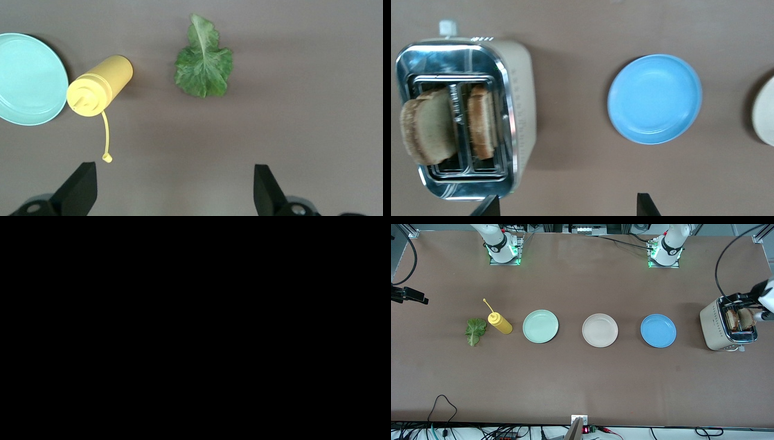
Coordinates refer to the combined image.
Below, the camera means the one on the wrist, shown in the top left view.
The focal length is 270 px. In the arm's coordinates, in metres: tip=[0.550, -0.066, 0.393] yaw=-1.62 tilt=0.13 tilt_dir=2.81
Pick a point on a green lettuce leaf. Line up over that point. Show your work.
Green lettuce leaf: pixel (204, 62)
Going straight down, the gripper lands at: (195, 56)
Error right in the image ≈ 0.018 m
Error up in the image ≈ -0.011 m
Image right, in the arm's axes = (cos(yaw), sin(yaw)) = (cos(-1.62), sin(-1.62)) = (-0.049, -0.999)
Image up, in the arm's axes = (-sin(yaw), cos(yaw)) = (0.999, -0.049)
Move = error right * image right + error up * image up = 0.018 * (-0.049, -0.999) + (-0.011) * (0.999, -0.049) = (-0.012, -0.017) m
New position = tip + move = (0.550, -0.066) + (-0.012, -0.017) = (0.538, -0.083) m
Length of the move = sqrt((-0.012)^2 + (-0.017)^2) = 0.021 m
Already lined up (within 0.02 m)? 0.021 >= 0.02, so no
